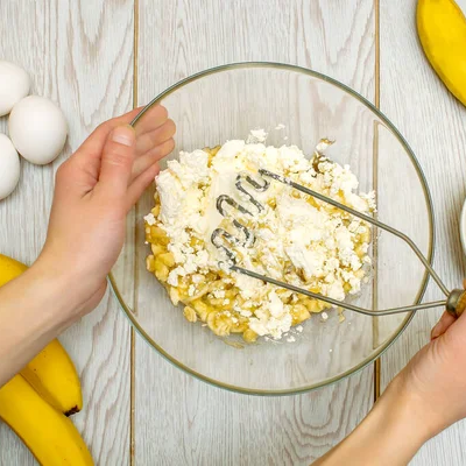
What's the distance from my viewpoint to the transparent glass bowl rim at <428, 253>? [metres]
0.704 m
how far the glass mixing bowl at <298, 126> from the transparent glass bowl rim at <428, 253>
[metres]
0.135 m
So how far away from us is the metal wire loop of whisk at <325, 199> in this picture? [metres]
0.665 m
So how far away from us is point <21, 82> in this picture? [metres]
0.757 m
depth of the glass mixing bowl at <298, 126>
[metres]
0.725 m
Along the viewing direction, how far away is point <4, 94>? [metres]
0.749 m
